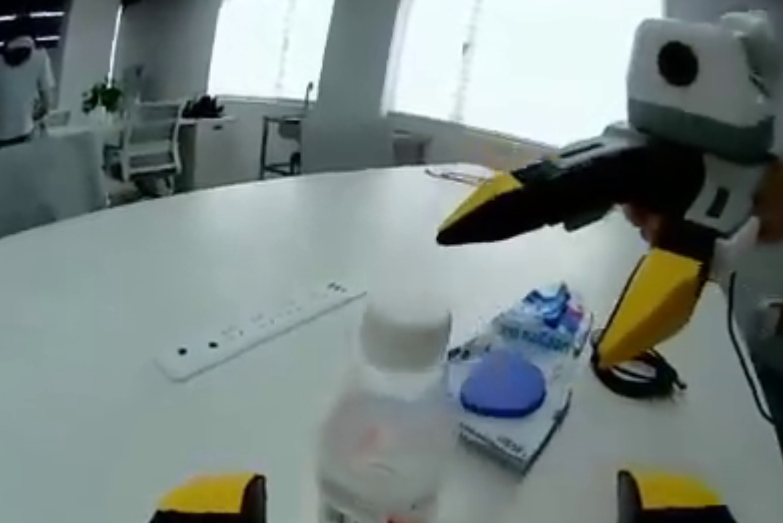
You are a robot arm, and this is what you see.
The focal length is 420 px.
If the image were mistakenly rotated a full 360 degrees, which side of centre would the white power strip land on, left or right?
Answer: left
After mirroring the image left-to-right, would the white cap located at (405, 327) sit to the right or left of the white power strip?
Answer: left
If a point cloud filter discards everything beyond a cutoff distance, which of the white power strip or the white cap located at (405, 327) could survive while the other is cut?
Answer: the white cap
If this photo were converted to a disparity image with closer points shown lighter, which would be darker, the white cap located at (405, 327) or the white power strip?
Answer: the white power strip
